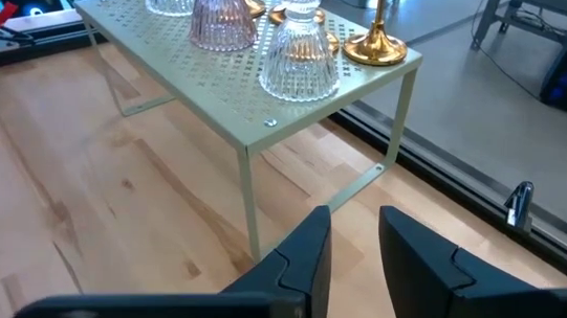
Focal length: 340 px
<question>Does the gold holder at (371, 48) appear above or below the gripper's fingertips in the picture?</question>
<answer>above</answer>
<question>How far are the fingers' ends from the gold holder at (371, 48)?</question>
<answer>26 cm</answer>
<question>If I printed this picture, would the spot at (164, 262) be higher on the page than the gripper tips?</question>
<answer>no</answer>
